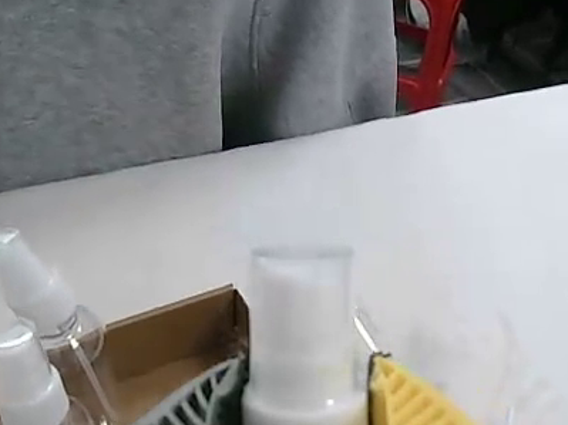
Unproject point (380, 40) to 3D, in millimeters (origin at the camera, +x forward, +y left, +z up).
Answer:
(555, -83, 147)

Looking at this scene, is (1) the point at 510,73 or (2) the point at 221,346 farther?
(1) the point at 510,73

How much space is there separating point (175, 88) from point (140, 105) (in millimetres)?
28

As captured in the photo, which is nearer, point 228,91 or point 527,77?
point 228,91

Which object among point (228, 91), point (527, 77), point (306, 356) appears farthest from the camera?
point (527, 77)

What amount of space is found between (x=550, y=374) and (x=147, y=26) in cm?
34.1

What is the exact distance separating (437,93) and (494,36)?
1.125 ft

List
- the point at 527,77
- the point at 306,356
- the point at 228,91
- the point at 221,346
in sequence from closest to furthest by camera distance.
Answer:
the point at 306,356
the point at 221,346
the point at 228,91
the point at 527,77

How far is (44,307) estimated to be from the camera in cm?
25.5

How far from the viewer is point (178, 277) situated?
1.391ft

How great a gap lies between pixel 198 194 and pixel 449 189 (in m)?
0.198

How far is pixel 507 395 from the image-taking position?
1.250 feet

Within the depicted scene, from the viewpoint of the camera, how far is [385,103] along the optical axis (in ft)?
1.940

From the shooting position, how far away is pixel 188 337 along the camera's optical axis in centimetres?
36.9

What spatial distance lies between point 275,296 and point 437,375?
0.306 meters

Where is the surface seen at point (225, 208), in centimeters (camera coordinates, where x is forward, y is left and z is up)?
(47.2, 4.3, 0.3)

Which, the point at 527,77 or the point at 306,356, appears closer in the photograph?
the point at 306,356

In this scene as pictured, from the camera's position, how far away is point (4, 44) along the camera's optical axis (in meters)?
0.403

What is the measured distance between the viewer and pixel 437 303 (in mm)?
427

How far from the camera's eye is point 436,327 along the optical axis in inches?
16.23

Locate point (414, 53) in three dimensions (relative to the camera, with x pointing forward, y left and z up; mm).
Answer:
(1592, -324, 393)

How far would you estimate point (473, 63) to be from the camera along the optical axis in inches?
71.28

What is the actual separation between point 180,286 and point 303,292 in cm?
32.1
